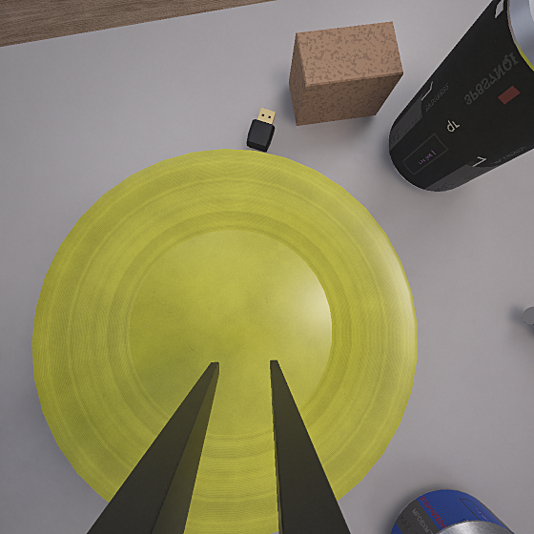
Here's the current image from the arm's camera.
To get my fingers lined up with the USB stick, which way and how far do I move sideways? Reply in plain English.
For the USB stick: 9 mm to the right.
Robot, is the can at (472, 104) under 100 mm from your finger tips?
No
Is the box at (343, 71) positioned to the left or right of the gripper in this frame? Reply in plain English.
Right, that's it.
